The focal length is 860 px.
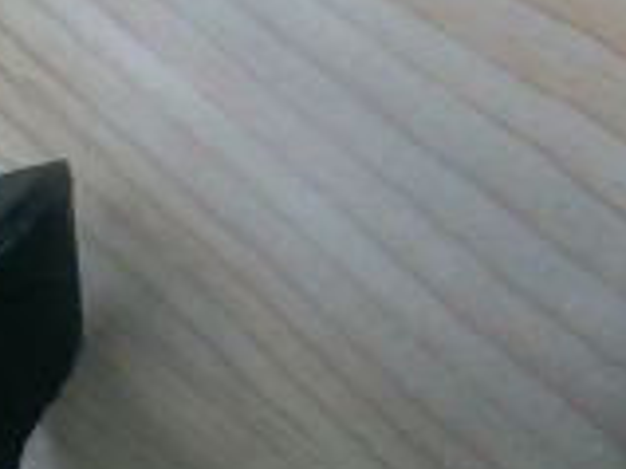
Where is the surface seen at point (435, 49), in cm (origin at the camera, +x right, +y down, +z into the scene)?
(2.1, -3.2, 14.4)

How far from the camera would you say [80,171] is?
14.3 centimetres

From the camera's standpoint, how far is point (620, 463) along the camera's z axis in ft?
0.407

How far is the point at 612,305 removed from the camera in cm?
13.0

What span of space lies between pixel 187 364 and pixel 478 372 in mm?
44

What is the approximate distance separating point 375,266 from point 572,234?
3.1 cm

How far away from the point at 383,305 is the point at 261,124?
3.6 cm

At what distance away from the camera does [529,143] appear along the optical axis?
138 mm

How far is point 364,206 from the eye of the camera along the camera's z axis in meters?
0.137

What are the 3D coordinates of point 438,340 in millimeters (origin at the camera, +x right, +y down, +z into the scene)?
(19, 16, 130)

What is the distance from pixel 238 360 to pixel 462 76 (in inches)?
2.33

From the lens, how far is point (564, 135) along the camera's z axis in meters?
0.138

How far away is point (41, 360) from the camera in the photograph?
0.092 metres

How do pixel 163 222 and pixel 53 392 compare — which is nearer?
pixel 53 392

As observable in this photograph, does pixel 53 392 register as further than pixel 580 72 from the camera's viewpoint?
No

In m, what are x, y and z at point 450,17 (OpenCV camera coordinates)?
(0.024, -0.038, 0.146)

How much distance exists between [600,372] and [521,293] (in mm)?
16

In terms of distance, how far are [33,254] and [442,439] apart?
0.067 metres

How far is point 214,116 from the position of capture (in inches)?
5.64

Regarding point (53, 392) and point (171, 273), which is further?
point (171, 273)

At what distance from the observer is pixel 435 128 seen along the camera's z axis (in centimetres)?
14.0
